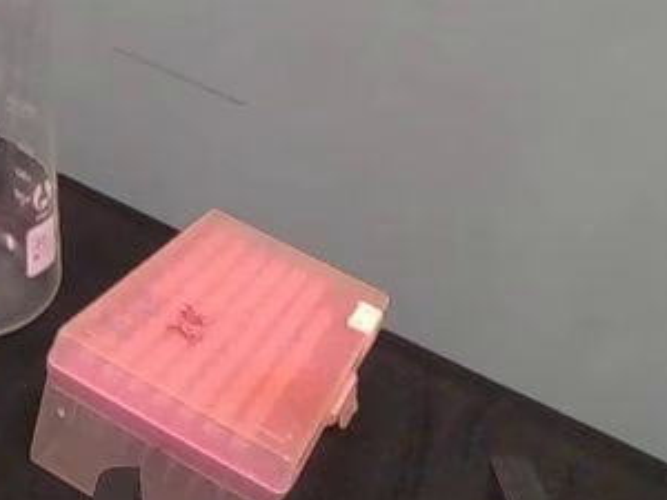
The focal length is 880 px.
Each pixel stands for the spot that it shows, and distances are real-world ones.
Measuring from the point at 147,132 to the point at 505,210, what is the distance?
297 mm

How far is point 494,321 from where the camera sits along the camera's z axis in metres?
0.709

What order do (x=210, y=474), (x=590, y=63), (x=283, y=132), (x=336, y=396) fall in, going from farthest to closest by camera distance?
1. (x=283, y=132)
2. (x=590, y=63)
3. (x=336, y=396)
4. (x=210, y=474)

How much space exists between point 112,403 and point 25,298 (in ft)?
0.275

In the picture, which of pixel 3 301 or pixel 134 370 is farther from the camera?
pixel 3 301

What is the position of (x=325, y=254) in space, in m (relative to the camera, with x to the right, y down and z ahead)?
(-0.008, 0.003, 0.722)

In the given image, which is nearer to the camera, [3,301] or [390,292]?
[3,301]

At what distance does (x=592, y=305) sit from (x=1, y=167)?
0.500 metres

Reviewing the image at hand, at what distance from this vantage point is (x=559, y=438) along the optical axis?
417 millimetres

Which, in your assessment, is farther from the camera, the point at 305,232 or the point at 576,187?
the point at 305,232

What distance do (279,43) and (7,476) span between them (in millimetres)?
451

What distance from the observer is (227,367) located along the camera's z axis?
0.911 feet

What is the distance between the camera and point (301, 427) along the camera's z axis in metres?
0.267

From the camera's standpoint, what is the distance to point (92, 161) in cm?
74.7

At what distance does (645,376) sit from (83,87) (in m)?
0.507

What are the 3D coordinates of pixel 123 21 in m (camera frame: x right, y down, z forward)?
(-0.170, -0.186, 0.688)

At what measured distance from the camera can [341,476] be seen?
340 mm

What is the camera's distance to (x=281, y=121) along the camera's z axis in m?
0.687

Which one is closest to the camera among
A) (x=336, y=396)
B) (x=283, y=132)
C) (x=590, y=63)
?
(x=336, y=396)

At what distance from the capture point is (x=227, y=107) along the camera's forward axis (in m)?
0.695

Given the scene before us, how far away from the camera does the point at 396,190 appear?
68.5 centimetres

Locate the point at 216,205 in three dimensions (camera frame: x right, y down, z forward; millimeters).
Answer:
(-99, -38, 731)

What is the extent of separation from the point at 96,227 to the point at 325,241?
323mm
